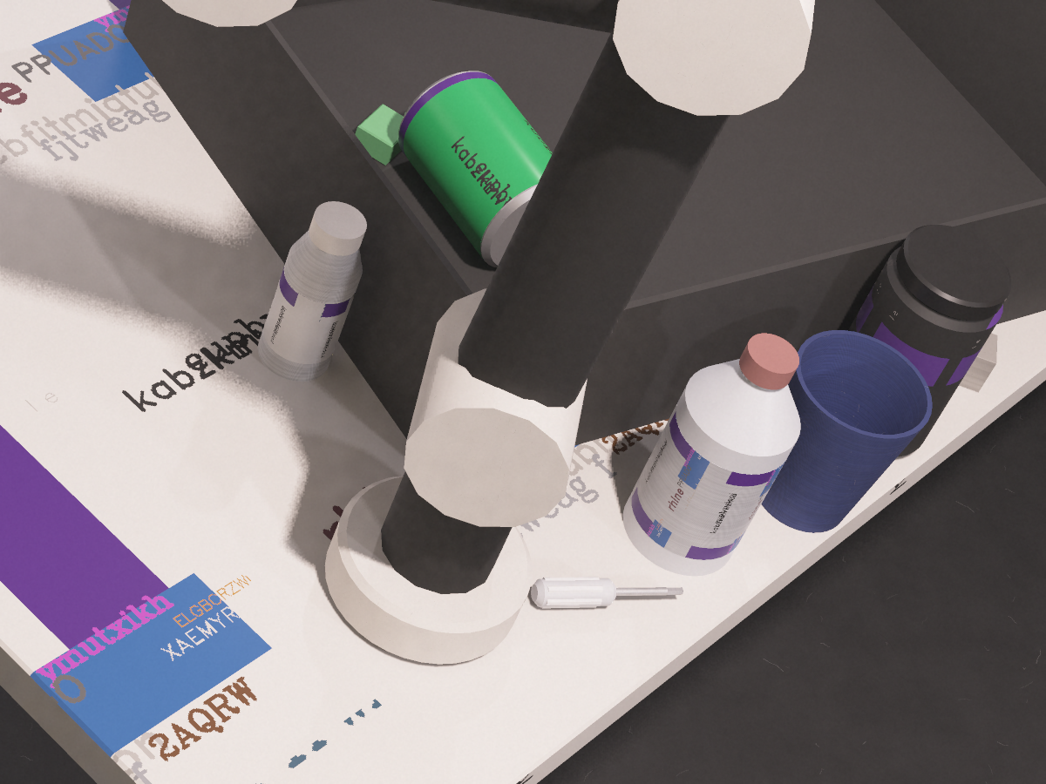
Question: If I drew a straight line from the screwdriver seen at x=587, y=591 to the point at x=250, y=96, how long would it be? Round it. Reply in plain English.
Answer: Just about 0.4 meters.

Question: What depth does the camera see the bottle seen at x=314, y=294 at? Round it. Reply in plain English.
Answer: 1.4 meters or so.

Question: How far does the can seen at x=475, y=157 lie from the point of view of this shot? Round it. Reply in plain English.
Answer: Approximately 1.6 meters.

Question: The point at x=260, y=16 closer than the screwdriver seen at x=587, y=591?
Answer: Yes

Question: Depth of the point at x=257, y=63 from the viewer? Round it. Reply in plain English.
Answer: That's 1.5 meters.

